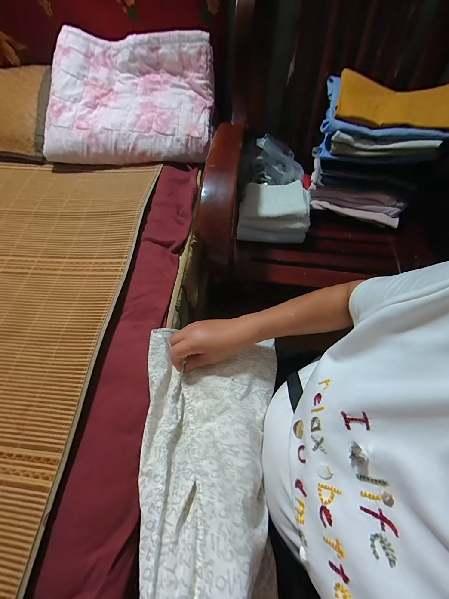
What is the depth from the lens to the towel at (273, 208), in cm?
69.7
